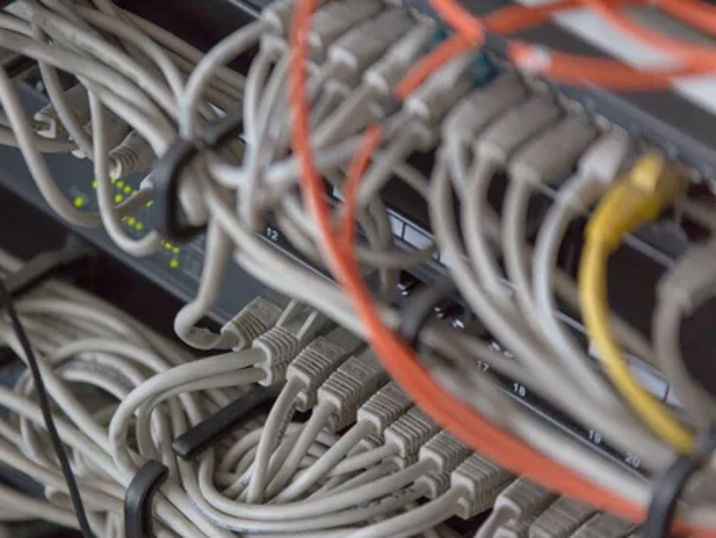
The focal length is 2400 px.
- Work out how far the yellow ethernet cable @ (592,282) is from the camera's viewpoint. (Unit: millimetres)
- Approximately 695 millimetres
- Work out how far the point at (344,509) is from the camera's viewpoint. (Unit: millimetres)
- Approximately 851 millimetres
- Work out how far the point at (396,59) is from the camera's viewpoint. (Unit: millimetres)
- Approximately 741 millimetres
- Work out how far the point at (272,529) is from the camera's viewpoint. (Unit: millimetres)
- Approximately 848 millimetres
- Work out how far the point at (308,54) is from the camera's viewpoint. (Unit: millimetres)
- Approximately 754 millimetres
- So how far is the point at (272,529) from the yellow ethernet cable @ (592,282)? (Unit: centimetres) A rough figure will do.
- Approximately 20 centimetres
